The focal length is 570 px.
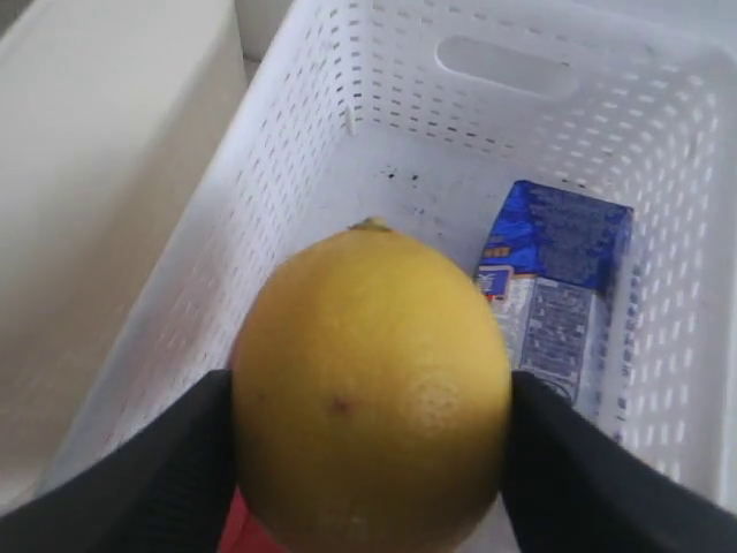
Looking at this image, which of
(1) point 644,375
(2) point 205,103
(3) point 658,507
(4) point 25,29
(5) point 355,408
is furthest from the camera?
(2) point 205,103

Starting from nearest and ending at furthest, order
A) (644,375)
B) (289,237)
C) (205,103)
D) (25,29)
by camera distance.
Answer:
(25,29)
(644,375)
(205,103)
(289,237)

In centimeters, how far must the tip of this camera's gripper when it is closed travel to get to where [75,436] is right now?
6.8

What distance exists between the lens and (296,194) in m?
0.241

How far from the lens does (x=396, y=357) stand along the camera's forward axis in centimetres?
9.4

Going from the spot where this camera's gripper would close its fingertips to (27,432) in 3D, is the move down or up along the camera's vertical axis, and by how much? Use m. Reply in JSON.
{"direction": "down", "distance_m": 0.022}

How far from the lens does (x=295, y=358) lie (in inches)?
3.76

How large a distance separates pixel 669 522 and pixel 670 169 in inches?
5.98

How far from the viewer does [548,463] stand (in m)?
0.092

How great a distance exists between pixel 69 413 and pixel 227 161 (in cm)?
11.0

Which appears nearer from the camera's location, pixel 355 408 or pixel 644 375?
pixel 355 408

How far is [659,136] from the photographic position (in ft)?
0.655

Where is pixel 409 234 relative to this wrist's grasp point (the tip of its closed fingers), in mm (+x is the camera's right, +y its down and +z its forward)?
(17, -42, 127)

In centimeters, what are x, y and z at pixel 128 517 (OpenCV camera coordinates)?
(-2.8, 3.1, 6.7)

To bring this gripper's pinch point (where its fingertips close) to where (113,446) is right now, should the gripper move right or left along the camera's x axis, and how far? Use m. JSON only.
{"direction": "left", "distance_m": 0.063}

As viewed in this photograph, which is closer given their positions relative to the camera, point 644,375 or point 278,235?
point 644,375

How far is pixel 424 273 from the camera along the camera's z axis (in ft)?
0.344

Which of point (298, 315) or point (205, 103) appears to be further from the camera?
point (205, 103)

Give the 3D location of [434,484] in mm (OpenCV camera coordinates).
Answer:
(11, 37, 92)

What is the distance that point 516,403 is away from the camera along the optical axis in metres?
0.105

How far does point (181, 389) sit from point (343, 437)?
90mm

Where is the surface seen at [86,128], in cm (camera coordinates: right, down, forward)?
(-7.2, -3.3, 14.8)

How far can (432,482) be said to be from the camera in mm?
92

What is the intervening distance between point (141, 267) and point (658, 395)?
0.177 meters

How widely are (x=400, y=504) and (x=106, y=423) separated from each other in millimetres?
80

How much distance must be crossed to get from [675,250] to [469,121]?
3.98 inches

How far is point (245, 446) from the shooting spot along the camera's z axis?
3.98 inches
